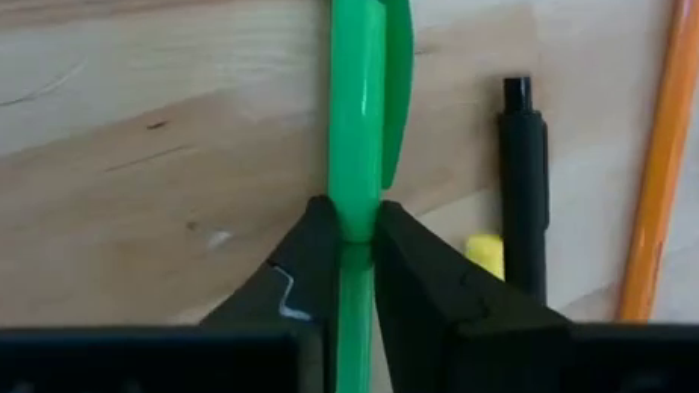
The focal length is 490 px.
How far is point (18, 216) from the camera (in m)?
0.08
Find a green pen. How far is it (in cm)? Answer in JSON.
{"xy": [371, 68], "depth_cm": 8.4}
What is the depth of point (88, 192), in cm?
8.1
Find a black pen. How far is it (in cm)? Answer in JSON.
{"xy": [522, 126], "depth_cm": 9.6}
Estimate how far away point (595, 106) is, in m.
0.10
